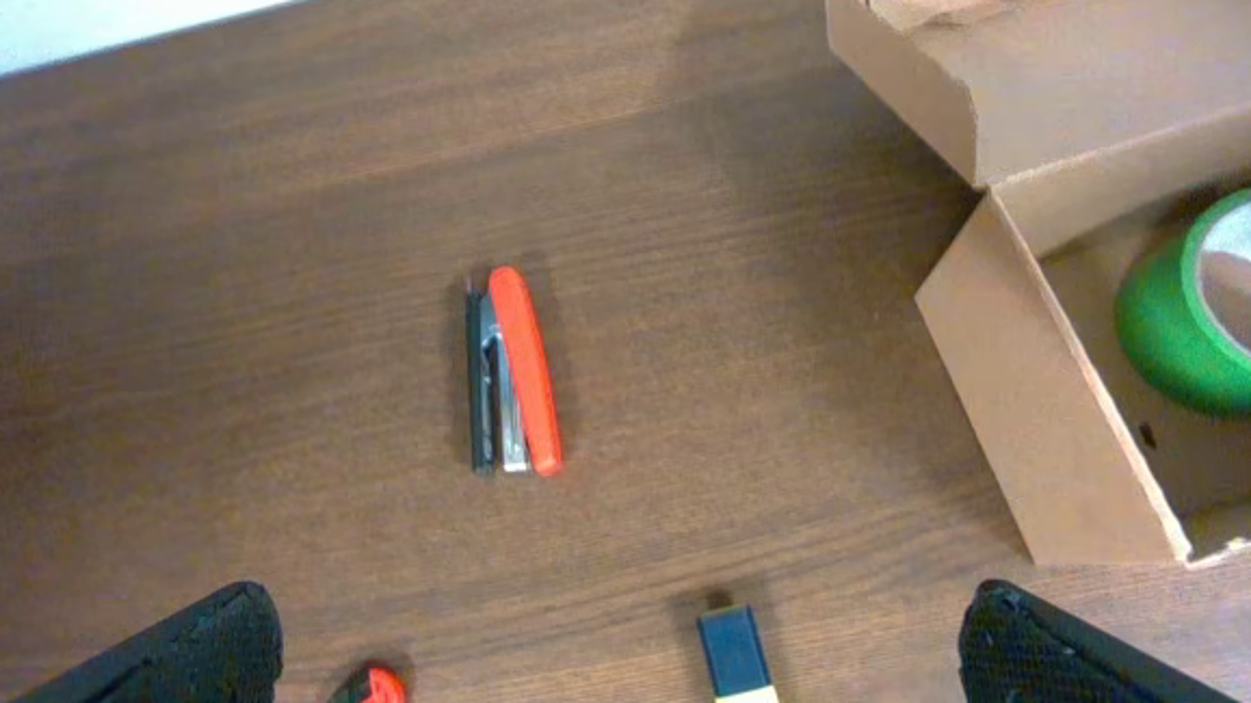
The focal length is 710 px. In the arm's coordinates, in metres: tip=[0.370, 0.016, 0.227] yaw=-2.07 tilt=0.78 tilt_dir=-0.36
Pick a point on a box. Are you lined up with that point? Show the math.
Box: pixel (1109, 96)
Going straight down, the gripper lands at: (694, 600)
Gap right in the image ≈ 0.170 m
Gap up in the image ≈ 0.189 m
Image right, in the arm's axes = (cos(yaw), sin(yaw)) = (cos(-2.07), sin(-2.07)) = (-0.479, -0.878)
Image up, in the arm's axes = (-sin(yaw), cos(yaw)) = (0.878, -0.479)
Move = gap right × image right + gap up × image up = 0.170 × (-0.479, -0.878) + 0.189 × (0.878, -0.479) = (0.085, -0.240) m
Target = tip + move = (0.370, 0.016) + (0.085, -0.240) = (0.455, -0.224) m
Distance to move = √(0.085² + (-0.240)²) = 0.255 m
Lined up (within 0.02 m)? 0.255 ≥ 0.02, so no
